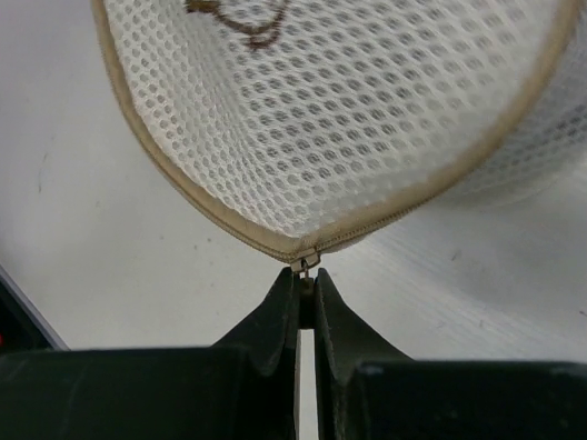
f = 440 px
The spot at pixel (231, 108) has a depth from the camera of thirteen centimetres.
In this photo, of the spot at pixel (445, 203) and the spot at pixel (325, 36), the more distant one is the spot at pixel (445, 203).
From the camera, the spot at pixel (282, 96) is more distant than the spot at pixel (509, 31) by two centimetres.
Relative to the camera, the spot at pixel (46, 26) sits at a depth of forty-two centimetres.
